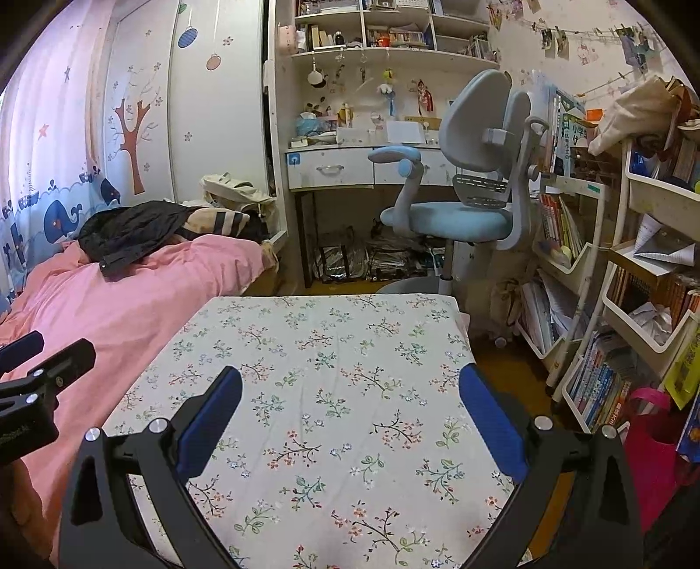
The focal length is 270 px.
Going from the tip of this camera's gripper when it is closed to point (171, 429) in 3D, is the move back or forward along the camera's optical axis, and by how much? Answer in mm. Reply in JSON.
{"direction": "back", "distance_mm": 68}

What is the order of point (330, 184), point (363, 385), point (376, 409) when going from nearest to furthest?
1. point (376, 409)
2. point (363, 385)
3. point (330, 184)

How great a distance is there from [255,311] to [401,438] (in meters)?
0.365

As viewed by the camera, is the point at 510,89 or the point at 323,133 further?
the point at 323,133

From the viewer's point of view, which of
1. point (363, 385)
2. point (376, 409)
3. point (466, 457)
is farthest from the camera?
point (363, 385)

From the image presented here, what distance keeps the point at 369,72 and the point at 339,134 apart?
27.73 inches

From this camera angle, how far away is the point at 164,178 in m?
1.119

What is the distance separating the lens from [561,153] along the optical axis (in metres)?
0.573

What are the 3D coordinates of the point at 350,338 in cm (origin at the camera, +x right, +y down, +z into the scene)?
(0.2, 7.1, 41.7)

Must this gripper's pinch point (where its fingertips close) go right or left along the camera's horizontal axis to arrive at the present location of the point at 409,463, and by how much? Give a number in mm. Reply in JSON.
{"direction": "right", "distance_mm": 57}

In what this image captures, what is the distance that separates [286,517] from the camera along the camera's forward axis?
6.71 inches

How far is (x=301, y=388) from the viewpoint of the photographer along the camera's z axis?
32.5 cm

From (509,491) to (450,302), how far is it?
15.08 inches

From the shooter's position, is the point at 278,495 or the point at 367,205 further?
the point at 367,205

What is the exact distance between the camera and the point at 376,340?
0.407m

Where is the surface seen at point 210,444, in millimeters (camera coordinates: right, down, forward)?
(-48, 52, 73)

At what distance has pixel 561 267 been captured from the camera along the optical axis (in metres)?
0.619

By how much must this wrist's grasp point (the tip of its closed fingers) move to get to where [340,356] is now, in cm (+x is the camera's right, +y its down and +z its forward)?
(-1.4, 5.4, 24.9)

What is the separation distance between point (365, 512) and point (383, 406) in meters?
0.132

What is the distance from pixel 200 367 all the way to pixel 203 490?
0.210 m

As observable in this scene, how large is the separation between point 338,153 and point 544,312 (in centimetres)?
109.1

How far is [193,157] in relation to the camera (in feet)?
3.590

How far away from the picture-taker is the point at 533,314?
2.604 ft

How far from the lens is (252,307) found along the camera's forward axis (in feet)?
1.672

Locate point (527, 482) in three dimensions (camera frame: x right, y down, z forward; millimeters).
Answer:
(42, 45, 41)

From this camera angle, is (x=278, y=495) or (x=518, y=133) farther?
(x=518, y=133)

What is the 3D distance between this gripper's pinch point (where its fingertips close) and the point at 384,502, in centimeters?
15.9
